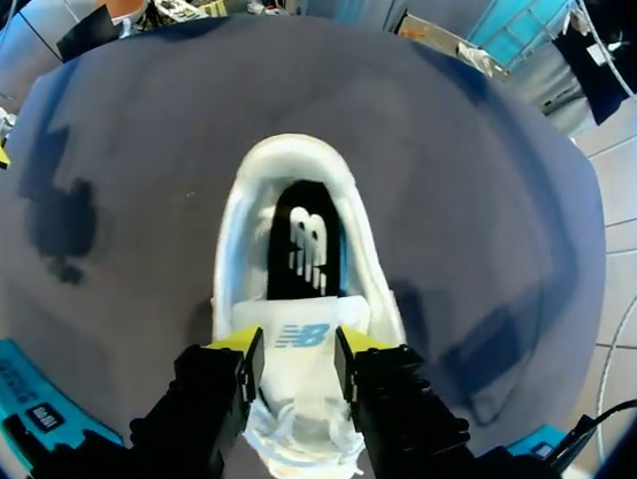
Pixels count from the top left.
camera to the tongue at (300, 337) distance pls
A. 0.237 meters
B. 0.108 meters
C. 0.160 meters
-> B
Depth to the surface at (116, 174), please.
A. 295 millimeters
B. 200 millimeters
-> B
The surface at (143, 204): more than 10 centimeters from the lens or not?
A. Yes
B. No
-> A
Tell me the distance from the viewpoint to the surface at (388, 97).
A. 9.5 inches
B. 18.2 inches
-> A
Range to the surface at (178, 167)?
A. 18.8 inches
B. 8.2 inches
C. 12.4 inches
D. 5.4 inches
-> B
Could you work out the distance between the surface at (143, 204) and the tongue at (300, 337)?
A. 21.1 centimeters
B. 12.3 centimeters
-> A
